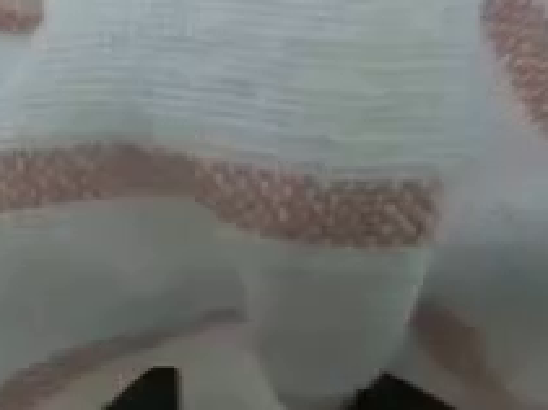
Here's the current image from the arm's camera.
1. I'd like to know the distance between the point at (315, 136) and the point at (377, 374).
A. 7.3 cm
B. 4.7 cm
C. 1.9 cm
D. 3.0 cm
D
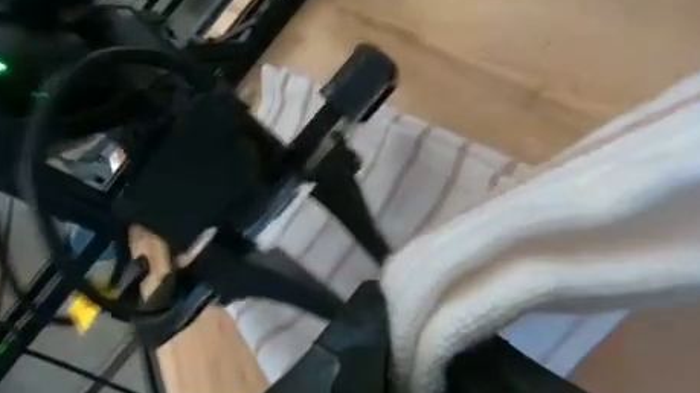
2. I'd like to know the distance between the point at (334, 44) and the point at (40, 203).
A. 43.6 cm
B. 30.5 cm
B
